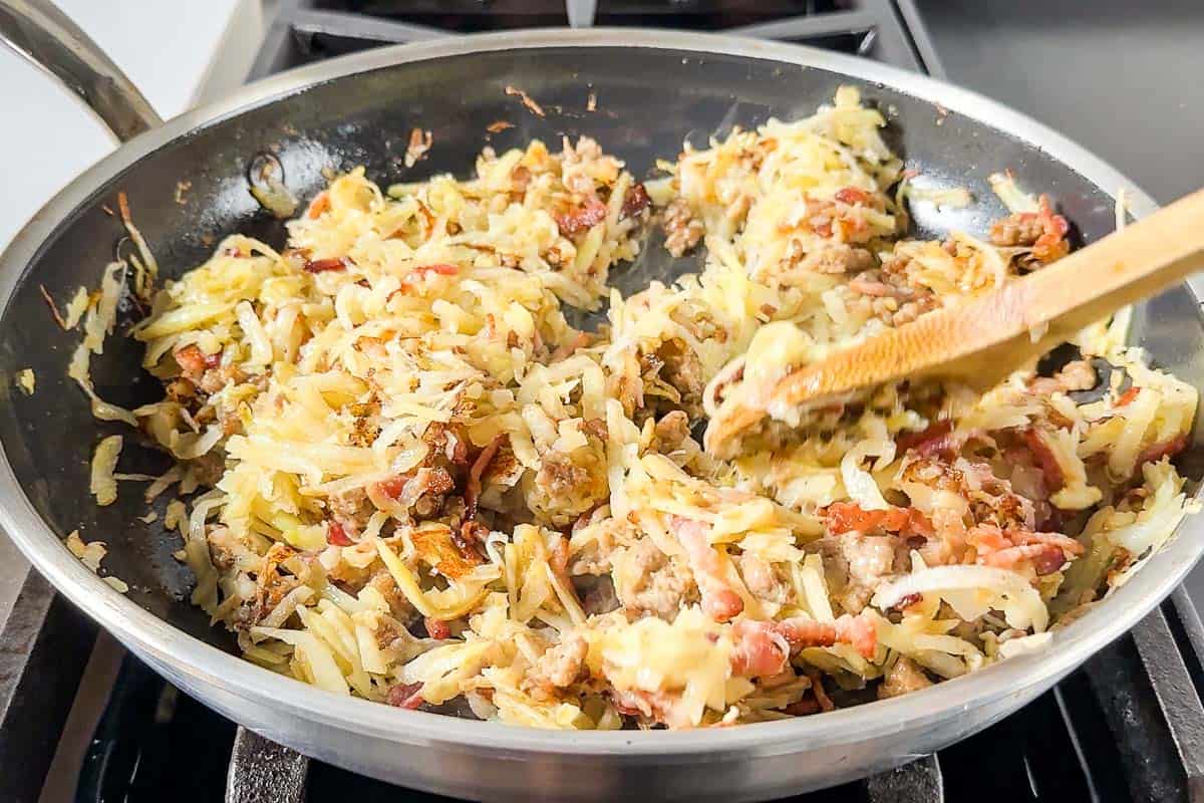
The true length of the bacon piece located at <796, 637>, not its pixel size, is 1.3 inches.
